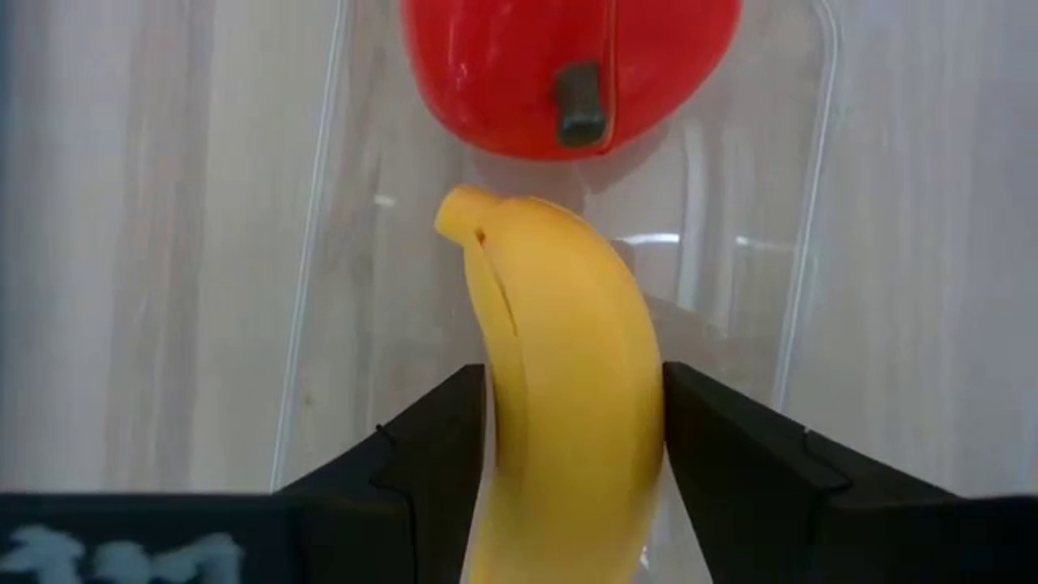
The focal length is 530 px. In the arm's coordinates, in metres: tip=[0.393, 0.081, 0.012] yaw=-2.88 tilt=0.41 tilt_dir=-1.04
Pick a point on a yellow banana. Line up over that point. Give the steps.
Yellow banana: at (566, 309)
Spot straight below the gripper: (573, 385)
Error right in the image ≈ -0.001 m
Error up in the image ≈ 0.016 m
Image right, in the arm's axes = (cos(yaw), sin(yaw)) = (cos(-2.88), sin(-2.88)) = (-0.966, -0.259)
Image up, in the arm's axes = (-sin(yaw), cos(yaw)) = (0.259, -0.966)
Move = error right × image right + error up × image up = -0.001 × (-0.966, -0.259) + 0.016 × (0.259, -0.966) = (0.005, -0.015) m
Goal = tip + move = (0.393, 0.081) + (0.005, -0.015) = (0.398, 0.066) m
Distance to move = √(0.005² + (-0.015)²) = 0.016 m
Lined up to begin with (within 0.02 m)? 0.016 < 0.02, so yes
